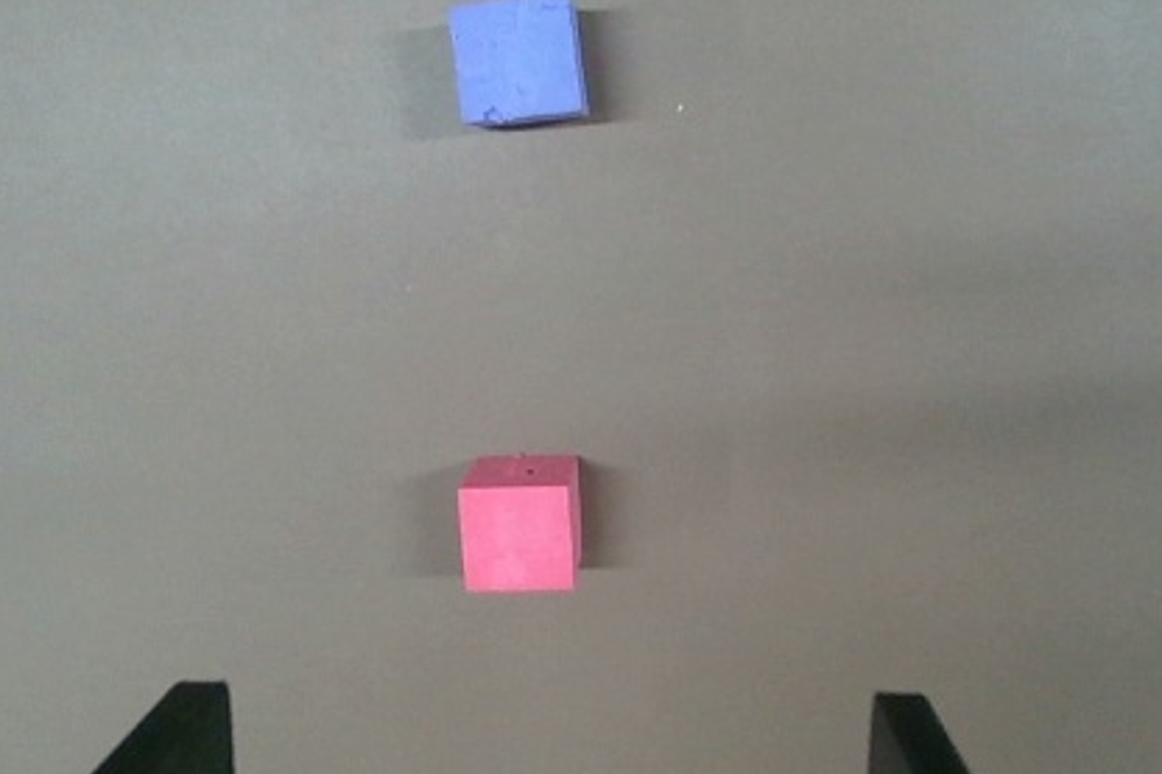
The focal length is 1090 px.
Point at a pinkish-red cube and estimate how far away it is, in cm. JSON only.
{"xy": [520, 521], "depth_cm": 58.1}
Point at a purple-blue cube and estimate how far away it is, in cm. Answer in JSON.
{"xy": [520, 62], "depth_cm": 54.0}
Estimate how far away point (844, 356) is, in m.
0.620
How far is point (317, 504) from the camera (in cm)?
64.5
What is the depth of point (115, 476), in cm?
64.6
